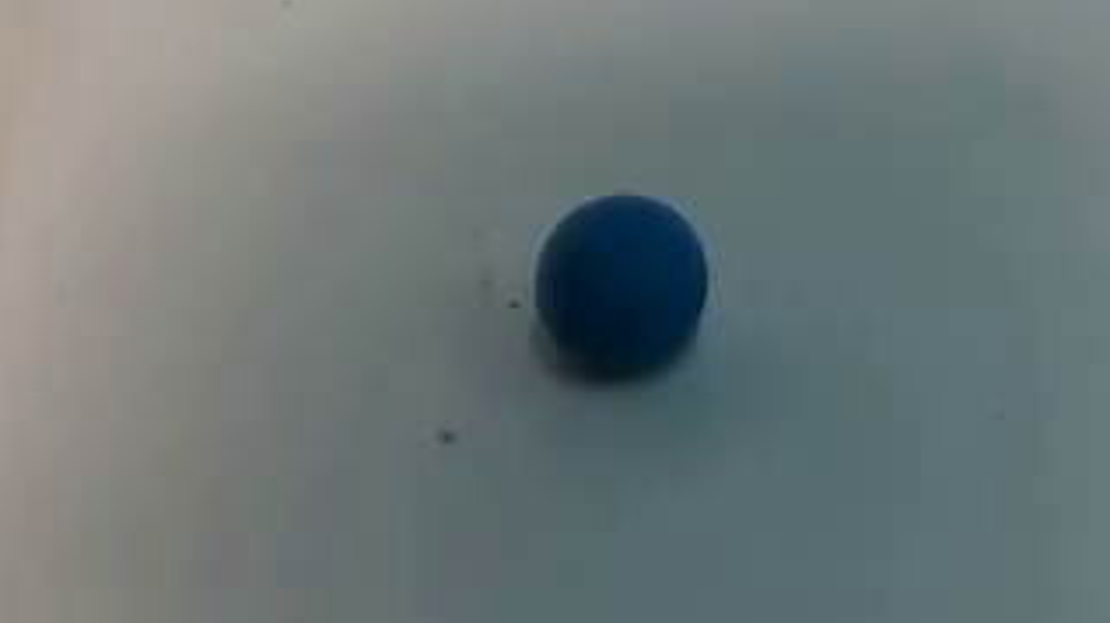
Width of the blue ball at (621, 264) greater than 7.9 cm?
No.
